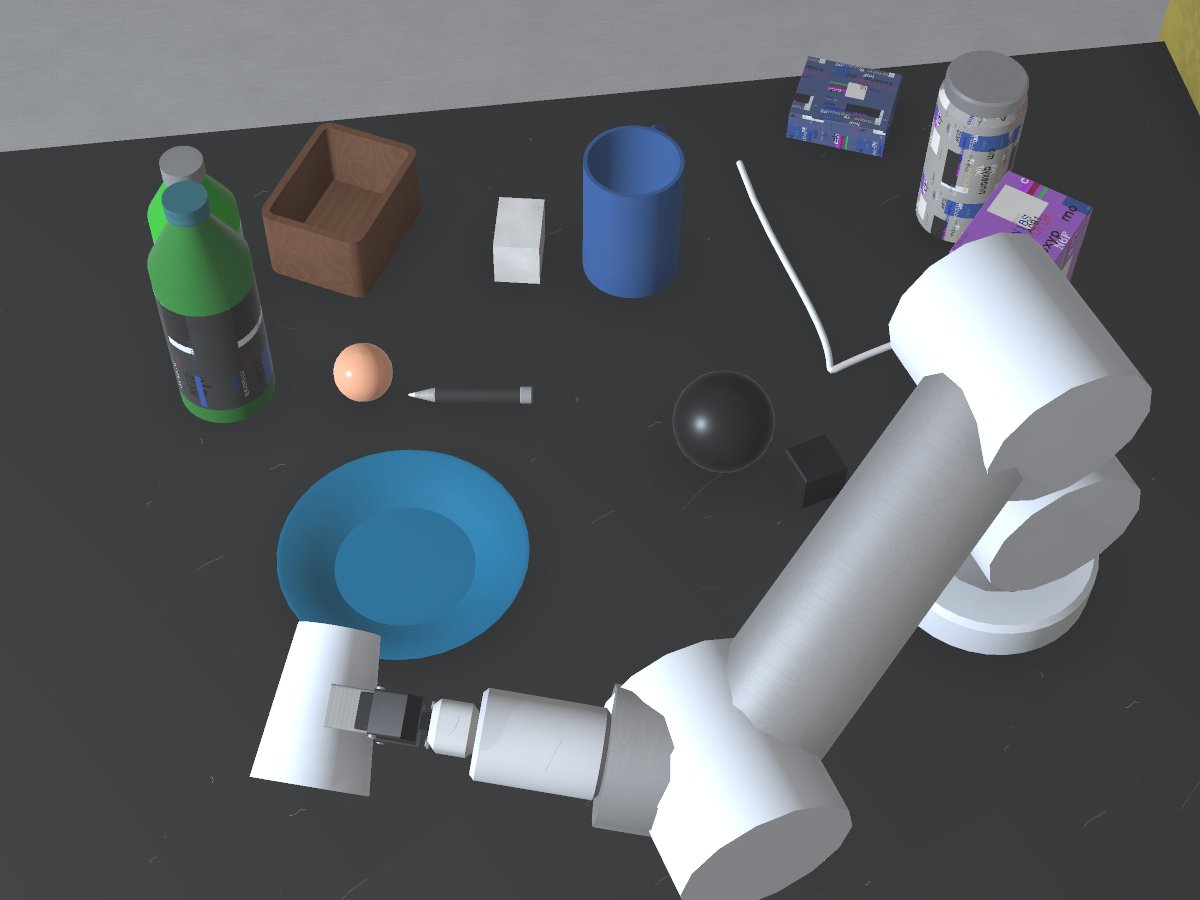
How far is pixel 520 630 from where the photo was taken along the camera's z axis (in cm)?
129.9

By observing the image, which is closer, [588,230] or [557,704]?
[557,704]

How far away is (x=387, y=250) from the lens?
1.486m

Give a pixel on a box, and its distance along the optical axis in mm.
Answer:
(844, 106), 1566 mm

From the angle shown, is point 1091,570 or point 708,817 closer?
point 708,817

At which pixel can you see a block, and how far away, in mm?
[519, 240], 1458 mm

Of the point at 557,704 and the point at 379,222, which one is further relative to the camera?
the point at 379,222

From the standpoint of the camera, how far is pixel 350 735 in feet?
3.579

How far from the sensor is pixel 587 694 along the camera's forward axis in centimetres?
127.0

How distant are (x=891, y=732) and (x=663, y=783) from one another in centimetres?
23.2

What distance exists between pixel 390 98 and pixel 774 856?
5.693ft

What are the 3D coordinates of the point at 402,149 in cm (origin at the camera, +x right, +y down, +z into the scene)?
(-15.2, -23.1, 148.6)

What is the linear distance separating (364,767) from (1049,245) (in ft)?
1.859

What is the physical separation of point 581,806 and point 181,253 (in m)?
0.447

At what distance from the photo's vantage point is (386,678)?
4.186ft

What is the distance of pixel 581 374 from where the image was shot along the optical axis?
143.2 cm

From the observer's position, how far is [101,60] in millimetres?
2669

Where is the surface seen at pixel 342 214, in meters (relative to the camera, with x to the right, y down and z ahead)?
(-0.203, -0.186, 1.523)

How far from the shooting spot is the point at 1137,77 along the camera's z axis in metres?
1.631
